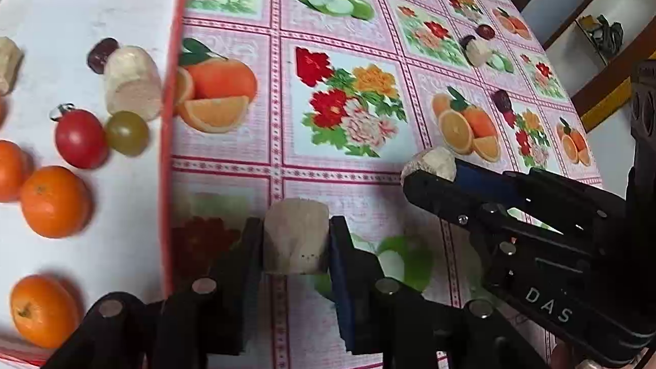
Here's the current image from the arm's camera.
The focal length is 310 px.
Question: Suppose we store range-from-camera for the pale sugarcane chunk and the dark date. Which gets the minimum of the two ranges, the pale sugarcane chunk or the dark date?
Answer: The pale sugarcane chunk

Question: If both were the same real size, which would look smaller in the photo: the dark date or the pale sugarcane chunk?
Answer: The dark date

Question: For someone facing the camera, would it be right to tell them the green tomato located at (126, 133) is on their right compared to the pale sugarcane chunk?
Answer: Yes

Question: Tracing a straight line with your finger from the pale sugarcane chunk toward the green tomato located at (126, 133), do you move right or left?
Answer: Left

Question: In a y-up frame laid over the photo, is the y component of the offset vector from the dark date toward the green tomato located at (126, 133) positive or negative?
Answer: Negative

